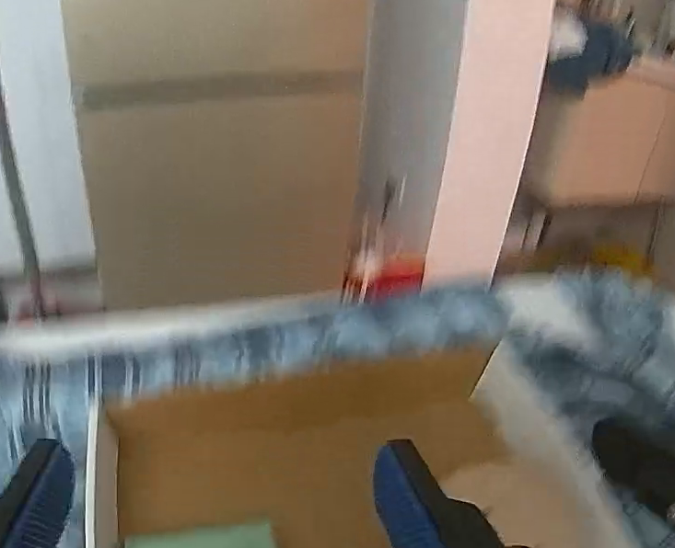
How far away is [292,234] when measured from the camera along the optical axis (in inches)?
45.27

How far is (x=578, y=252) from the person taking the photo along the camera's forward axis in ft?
6.840

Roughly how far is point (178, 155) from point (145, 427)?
0.773m

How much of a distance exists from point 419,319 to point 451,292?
0.050 meters

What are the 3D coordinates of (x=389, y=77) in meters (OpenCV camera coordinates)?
(0.155, -0.524, 1.461)

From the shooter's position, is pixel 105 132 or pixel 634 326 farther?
pixel 105 132

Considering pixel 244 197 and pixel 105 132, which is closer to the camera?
pixel 105 132

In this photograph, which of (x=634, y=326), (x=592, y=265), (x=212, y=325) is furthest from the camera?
(x=592, y=265)

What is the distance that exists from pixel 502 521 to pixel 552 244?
2.023 metres

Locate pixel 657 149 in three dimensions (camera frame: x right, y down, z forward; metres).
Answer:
(0.973, -0.370, 1.470)

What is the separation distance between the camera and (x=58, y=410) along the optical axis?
1.000 feet

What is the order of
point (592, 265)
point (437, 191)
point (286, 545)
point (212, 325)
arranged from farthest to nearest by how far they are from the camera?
1. point (592, 265)
2. point (437, 191)
3. point (212, 325)
4. point (286, 545)

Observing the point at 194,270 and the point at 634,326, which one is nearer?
the point at 634,326

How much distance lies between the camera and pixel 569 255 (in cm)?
205.1

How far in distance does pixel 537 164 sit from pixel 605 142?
206mm

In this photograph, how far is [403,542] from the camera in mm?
90

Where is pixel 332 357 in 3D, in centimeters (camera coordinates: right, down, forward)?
(-0.3, 5.6, 38.0)

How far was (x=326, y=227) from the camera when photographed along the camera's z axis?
1.166 meters

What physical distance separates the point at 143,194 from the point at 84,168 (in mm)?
122

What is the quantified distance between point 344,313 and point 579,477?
0.212 meters

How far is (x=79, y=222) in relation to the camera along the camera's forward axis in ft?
4.923

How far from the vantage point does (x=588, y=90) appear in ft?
4.097

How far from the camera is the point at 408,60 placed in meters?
1.354
